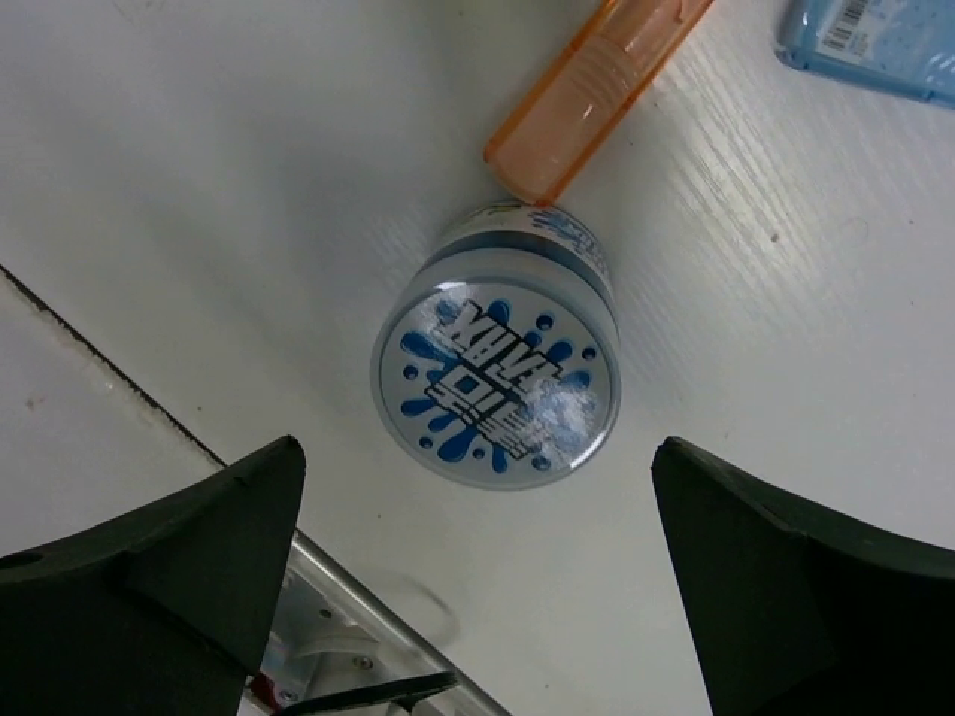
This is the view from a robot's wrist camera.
<question>If the blue stub seen at (881, 45) slid steadily leftward across the picture while the round roll stayed put, would their side-to-side gap shrink at first?</question>
<answer>yes</answer>
<question>If we cropped this photo down to only its right half, would the blue stub seen at (881, 45) still be in it?</question>
<answer>yes</answer>
<question>Suppose the photo is turned upside down. Does the round roll end up nearer the bottom than the blue stub seen at (881, 45)?</question>
<answer>no</answer>
